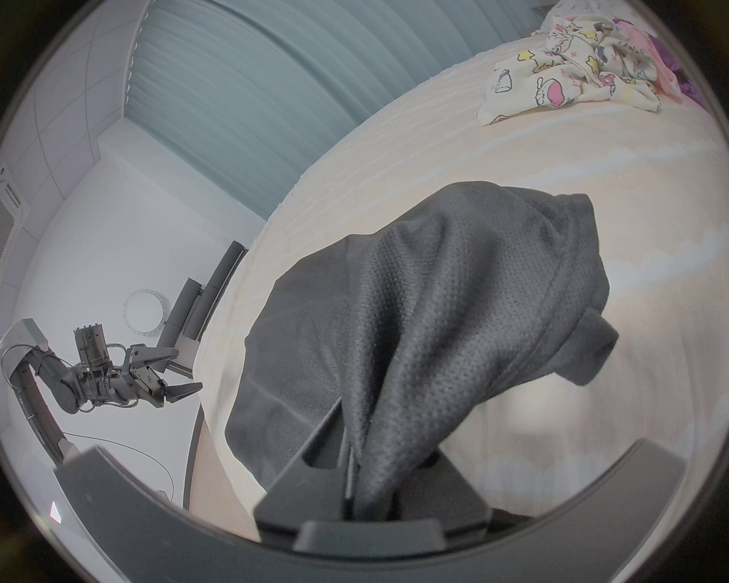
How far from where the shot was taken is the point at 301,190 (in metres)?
0.76

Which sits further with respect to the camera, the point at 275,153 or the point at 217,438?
the point at 275,153

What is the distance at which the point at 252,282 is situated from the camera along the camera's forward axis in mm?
475

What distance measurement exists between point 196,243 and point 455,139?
2793 millimetres

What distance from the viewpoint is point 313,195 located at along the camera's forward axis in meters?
0.51

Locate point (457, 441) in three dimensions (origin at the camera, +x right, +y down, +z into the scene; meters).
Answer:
(0.039, 0.063, 0.066)

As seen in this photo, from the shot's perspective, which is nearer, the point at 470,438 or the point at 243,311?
the point at 470,438

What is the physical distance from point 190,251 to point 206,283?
0.44 metres

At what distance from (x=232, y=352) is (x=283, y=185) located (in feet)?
6.57

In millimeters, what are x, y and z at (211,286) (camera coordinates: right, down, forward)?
(-1635, -58, 1787)

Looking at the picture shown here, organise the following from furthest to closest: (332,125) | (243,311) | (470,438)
1. (332,125)
2. (243,311)
3. (470,438)

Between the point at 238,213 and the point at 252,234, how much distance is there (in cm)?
31.0

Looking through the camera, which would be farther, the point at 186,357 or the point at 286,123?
the point at 186,357

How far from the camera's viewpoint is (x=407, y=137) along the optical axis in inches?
11.10

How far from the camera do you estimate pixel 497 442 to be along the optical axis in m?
0.06

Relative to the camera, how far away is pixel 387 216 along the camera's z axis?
0.619 ft

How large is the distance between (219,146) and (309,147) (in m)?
1.00

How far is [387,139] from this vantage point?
34.6 centimetres

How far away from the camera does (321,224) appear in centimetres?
31.3

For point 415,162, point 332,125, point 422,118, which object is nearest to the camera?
point 415,162

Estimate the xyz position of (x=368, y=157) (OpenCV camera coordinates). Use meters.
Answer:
(0.010, -0.275, 0.355)

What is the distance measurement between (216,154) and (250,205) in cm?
74.1

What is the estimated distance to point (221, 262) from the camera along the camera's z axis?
1901mm
